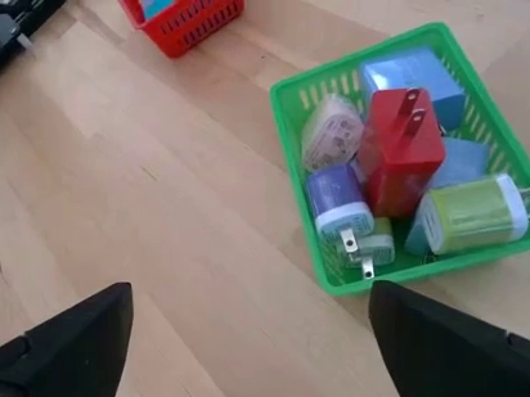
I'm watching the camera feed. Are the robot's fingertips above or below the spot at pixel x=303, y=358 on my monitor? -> The robot's fingertips appear above the spot at pixel x=303, y=358 in the image.
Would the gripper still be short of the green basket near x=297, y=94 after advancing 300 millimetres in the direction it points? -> no
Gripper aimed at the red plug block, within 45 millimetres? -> no
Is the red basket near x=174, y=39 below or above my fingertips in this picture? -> The red basket near x=174, y=39 appears above the fingertips in the picture.
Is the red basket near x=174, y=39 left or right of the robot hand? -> I'm going with left.
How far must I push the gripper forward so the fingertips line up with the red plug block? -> Around 99 millimetres forward.
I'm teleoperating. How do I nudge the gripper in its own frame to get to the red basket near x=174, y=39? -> The gripper should go 53 millimetres to the left, 86 millimetres up and 346 millimetres forward.
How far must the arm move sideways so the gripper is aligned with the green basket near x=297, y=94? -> 43 millimetres to the right, roughly.
